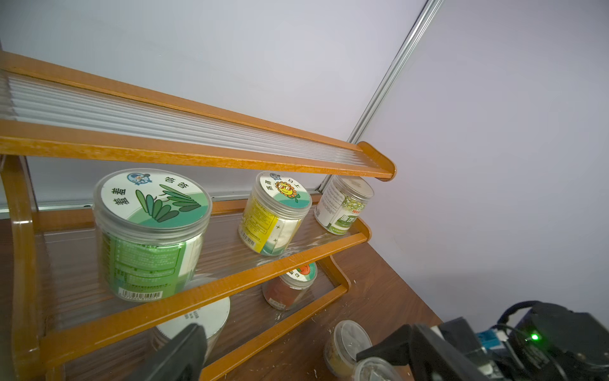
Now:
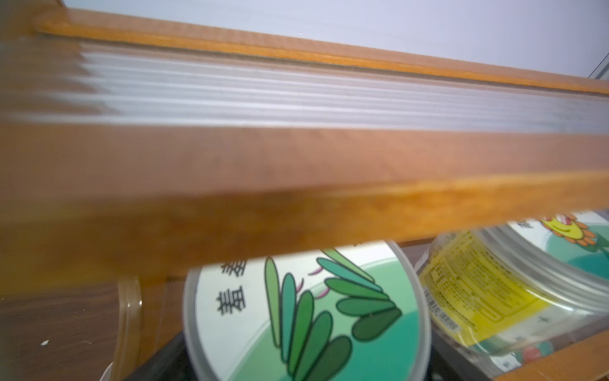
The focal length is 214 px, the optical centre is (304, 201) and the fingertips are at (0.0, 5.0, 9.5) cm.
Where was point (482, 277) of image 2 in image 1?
[258, 213]
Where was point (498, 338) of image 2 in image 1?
[268, 242]
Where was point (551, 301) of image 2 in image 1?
[277, 218]
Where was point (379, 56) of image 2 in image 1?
[200, 108]
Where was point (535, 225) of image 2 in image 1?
[274, 189]
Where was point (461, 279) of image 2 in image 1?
[252, 217]
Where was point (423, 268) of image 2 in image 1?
[242, 219]
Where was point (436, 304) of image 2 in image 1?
[245, 234]
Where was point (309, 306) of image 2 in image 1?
[159, 203]
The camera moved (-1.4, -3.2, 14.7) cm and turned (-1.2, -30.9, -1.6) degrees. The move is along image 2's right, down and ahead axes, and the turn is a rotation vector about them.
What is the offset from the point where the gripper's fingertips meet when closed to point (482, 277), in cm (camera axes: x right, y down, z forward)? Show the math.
In image 1: (258, 213)
Lens distortion: small
Without the rotation = (258, 213) rotated by (1.2, 30.9, 1.6) degrees = (376, 209)
Parallax in x = 376 - 482 = -106 px
Pixels from centre = 376 - 304 = 72 px
Depth = (focal length * move right - pixels from centre * move ahead) / parallax = (214 * (-1.4) - 72 * 14.7) / (-106) = (-299.6 - 1058.4) / (-106) = -1358 / (-106) = 12.8 cm
Right of the camera ~ 10.7 cm
Down from the camera ~ 4.2 cm
From the fingertips = (right, down, depth) - fingertips = (10.7, 4.2, 12.8) - (0.0, 5.0, 9.5) = (10.7, -0.8, 3.3) cm
Is that point where the fingertips would close? no
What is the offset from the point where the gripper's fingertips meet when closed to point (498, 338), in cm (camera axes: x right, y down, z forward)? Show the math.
In image 1: (268, 242)
Lens distortion: small
Without the rotation = (268, 242) rotated by (1.2, 30.9, 1.6) degrees = (386, 240)
Parallax in x = 386 - 498 = -112 px
Pixels from centre = 386 - 304 = 82 px
Depth = (focal length * move right - pixels from centre * move ahead) / parallax = (214 * (-1.4) - 82 * 14.7) / (-112) = (-299.6 - 1205.4) / (-112) = -1505 / (-112) = 13.4 cm
Right of the camera ~ 12.2 cm
Down from the camera ~ 8.0 cm
From the fingertips = (right, down, depth) - fingertips = (12.2, 8.0, 13.4) - (0.0, 5.0, 9.5) = (12.2, 3.0, 3.9) cm
Is that point where the fingertips would close? no
